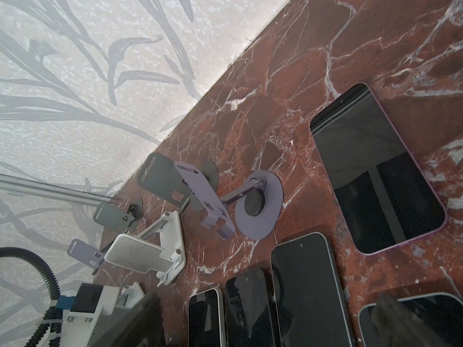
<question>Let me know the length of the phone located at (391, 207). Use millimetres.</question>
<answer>144 mm</answer>
